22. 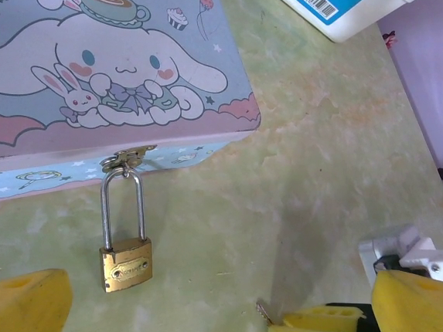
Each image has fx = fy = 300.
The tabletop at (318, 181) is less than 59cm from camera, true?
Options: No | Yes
Yes
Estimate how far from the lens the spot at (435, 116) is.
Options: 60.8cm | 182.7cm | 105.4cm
60.8cm
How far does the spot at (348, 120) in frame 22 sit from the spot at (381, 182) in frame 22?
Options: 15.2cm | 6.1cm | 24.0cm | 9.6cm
9.6cm
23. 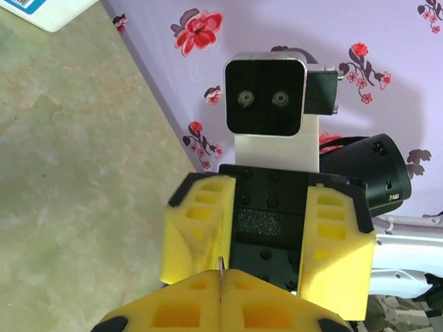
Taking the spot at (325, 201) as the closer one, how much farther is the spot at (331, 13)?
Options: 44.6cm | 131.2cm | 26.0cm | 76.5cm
44.6cm
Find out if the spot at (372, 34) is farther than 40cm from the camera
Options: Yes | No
Yes
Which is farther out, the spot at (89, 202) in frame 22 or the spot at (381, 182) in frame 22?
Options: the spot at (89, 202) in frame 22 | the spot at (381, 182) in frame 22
the spot at (381, 182) in frame 22
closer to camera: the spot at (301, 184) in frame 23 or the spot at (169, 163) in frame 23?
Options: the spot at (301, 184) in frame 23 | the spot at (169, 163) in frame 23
the spot at (301, 184) in frame 23
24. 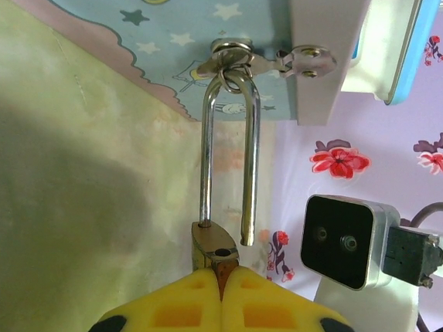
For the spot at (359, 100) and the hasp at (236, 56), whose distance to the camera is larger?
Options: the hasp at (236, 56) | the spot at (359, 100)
the spot at (359, 100)
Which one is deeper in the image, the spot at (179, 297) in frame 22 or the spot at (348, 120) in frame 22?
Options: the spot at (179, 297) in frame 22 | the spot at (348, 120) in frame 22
the spot at (348, 120) in frame 22
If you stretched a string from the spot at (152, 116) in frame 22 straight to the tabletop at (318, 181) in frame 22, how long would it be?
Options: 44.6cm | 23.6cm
23.6cm
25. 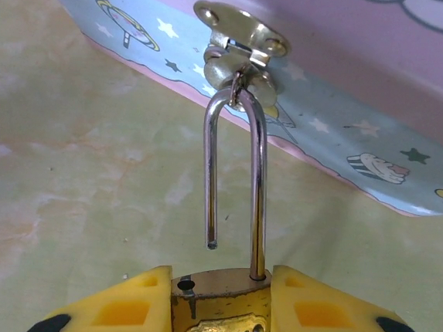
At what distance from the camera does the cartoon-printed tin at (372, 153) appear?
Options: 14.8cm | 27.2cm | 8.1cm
8.1cm
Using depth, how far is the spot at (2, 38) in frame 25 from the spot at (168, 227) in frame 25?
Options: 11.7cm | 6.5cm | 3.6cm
11.7cm
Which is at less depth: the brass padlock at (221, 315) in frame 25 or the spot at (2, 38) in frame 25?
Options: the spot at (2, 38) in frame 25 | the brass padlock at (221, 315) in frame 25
the brass padlock at (221, 315) in frame 25
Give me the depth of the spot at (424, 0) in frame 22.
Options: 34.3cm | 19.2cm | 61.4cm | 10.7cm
61.4cm
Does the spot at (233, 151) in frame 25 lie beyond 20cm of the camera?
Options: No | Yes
No
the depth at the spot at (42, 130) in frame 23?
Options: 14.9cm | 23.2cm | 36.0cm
36.0cm
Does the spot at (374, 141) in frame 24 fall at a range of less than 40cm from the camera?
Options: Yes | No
No
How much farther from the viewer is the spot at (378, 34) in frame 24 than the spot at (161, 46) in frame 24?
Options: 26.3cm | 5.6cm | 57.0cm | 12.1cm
26.3cm
